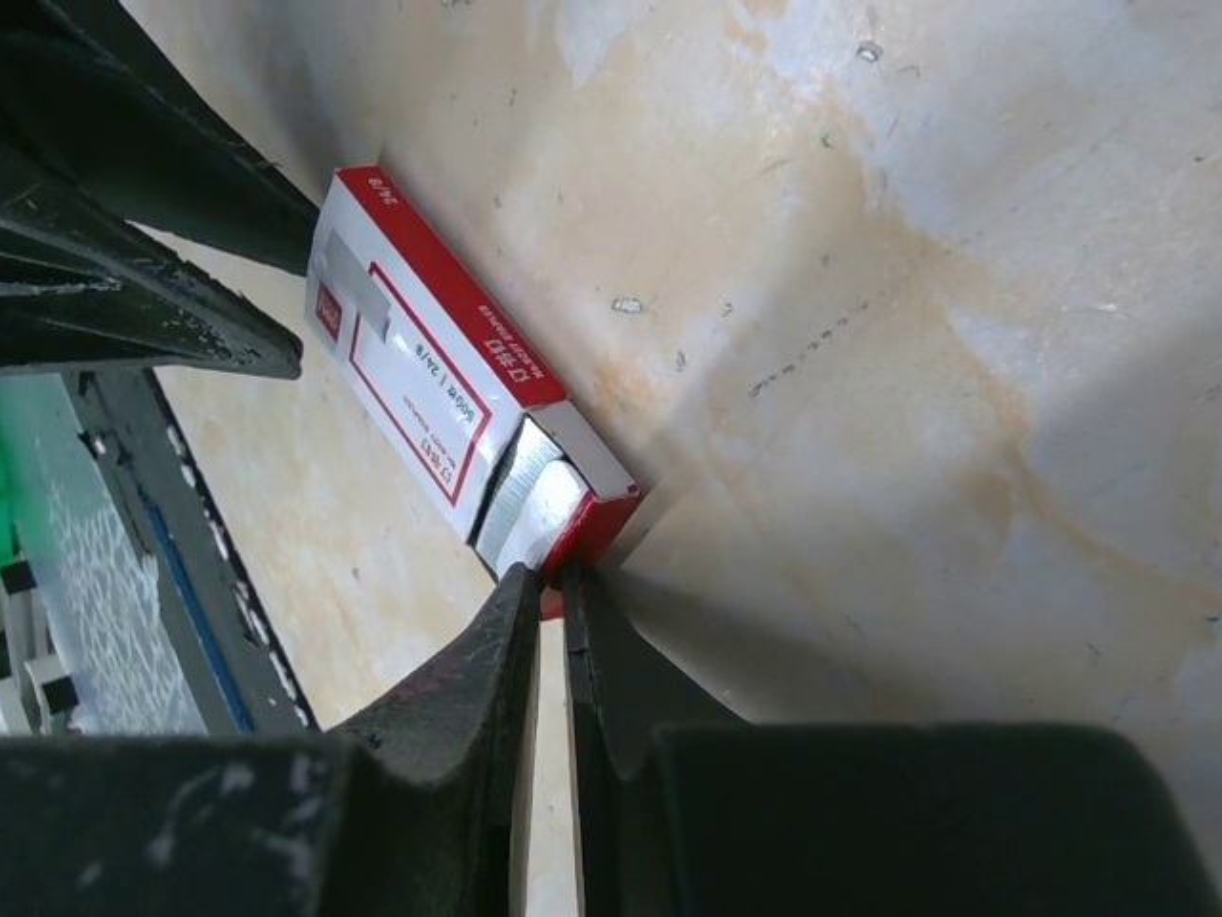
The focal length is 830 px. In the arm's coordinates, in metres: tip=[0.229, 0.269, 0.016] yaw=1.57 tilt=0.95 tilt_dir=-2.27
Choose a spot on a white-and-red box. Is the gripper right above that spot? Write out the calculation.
White-and-red box: pixel (526, 478)
Spot straight below the gripper: (578, 569)
Gap right in the picture: about -0.002 m
Gap up in the picture: about 0.020 m
Picture right, in the arm's axes = (cos(yaw), sin(yaw)) = (cos(1.57), sin(1.57)) = (0.001, 1.000)
Picture up, in the arm's axes = (-sin(yaw), cos(yaw)) = (-1.000, 0.001)
Move = gap right * picture right + gap up * picture up = -0.002 * (0.001, 1.000) + 0.020 * (-1.000, 0.001) = (-0.020, -0.002) m
Target = tip + move = (0.229, 0.269) + (-0.020, -0.002) = (0.209, 0.267) m
Length of the move = sqrt((-0.020)^2 + (-0.002)^2) = 0.02010 m
Lined up (within 0.02 m)? 0.02010 >= 0.02, so no
